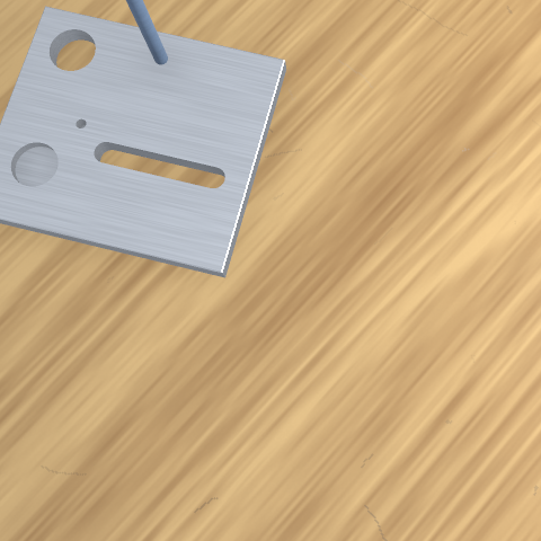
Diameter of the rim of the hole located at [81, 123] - 0.004 m
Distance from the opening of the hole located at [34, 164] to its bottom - 0.004 m
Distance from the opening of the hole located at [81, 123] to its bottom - 0.006 m
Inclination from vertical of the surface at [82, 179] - 90 deg
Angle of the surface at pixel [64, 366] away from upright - 90 deg
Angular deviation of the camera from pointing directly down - 15 deg
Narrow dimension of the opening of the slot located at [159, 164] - 0.009 m
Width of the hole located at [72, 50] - 0.020 m
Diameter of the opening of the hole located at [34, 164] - 0.019 m
